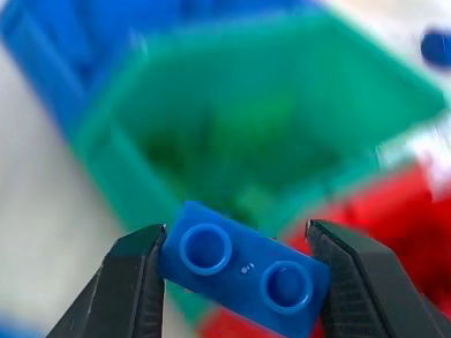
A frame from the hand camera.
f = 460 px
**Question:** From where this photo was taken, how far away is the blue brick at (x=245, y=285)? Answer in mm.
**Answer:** about 87 mm

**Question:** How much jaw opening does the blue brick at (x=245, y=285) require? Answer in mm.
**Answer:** about 15 mm

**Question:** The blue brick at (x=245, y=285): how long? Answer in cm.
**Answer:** about 3.3 cm

